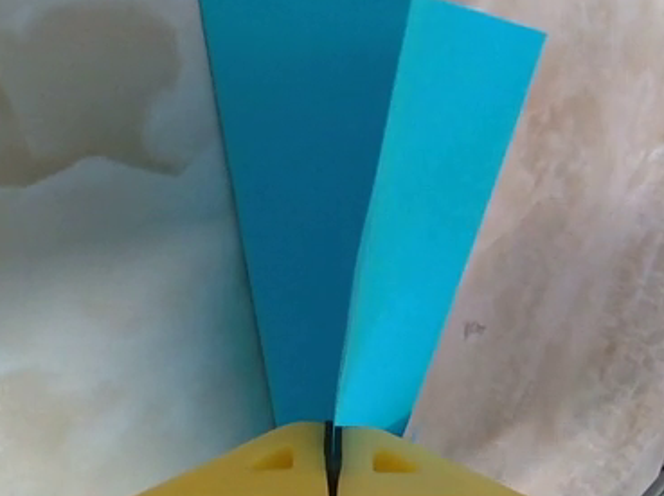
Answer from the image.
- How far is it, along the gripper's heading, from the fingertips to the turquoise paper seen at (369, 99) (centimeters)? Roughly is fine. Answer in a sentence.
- The forward distance from the fingertips along the approach axis to the turquoise paper seen at (369, 99) is 3 cm.
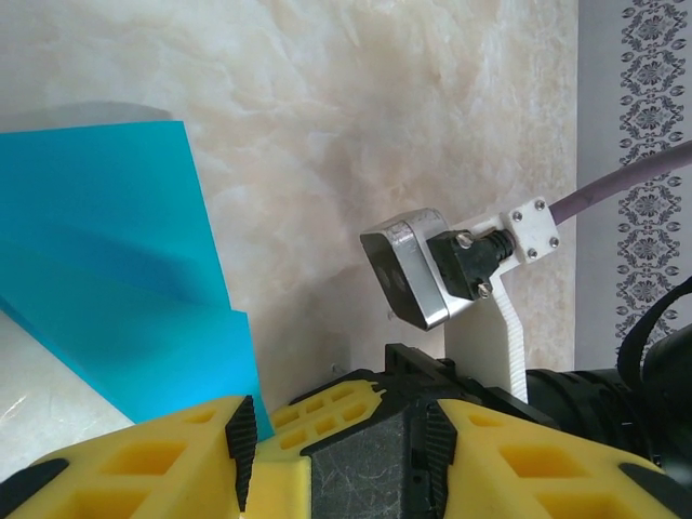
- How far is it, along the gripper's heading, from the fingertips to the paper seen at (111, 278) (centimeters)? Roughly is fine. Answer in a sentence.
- The forward distance from the fingertips along the approach axis to the paper seen at (111, 278) is 4 cm.
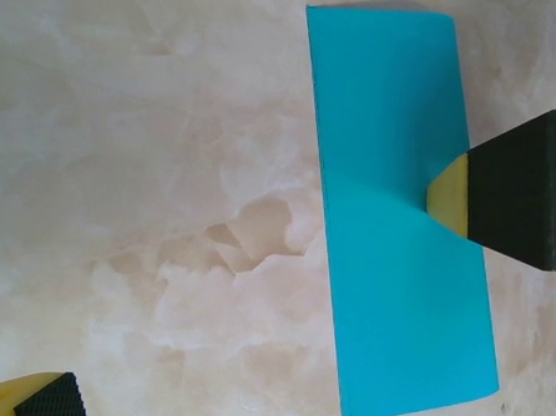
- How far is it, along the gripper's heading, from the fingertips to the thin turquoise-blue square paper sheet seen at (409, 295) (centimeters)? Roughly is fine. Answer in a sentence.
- The forward distance from the fingertips along the approach axis to the thin turquoise-blue square paper sheet seen at (409, 295) is 14 cm.
